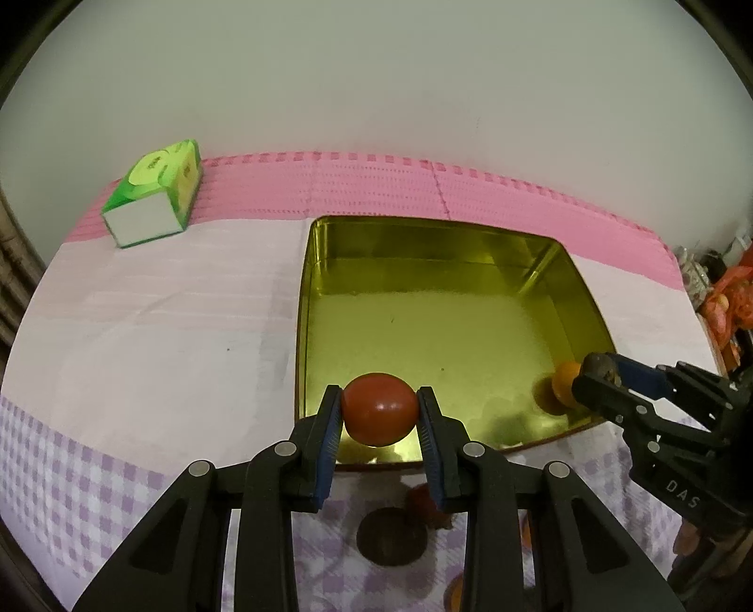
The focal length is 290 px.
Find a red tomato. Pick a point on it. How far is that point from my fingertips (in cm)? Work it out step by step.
Where the fingertips would meet: at (375, 393), depth: about 13.1 cm
Red tomato: at (379, 408), depth: about 10.2 cm
Forward = object depth - fingertip depth = 10.2 - 13.1 = -2.9 cm
Right of the fingertips: about 0.1 cm
Down from the fingertips: about -0.2 cm
Straight-line distance = sqrt(forward^2 + right^2 + down^2) = sqrt((-2.9)^2 + 0.1^2 + (-0.2)^2) = 2.9 cm
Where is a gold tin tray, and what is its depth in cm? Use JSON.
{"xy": [320, 301], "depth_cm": 22.7}
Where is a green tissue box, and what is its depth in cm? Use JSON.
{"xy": [153, 193], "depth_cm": 20.5}
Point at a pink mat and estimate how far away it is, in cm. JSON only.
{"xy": [423, 188], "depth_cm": 33.7}
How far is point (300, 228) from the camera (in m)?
0.272
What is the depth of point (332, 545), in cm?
13.1
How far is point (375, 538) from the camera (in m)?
0.120
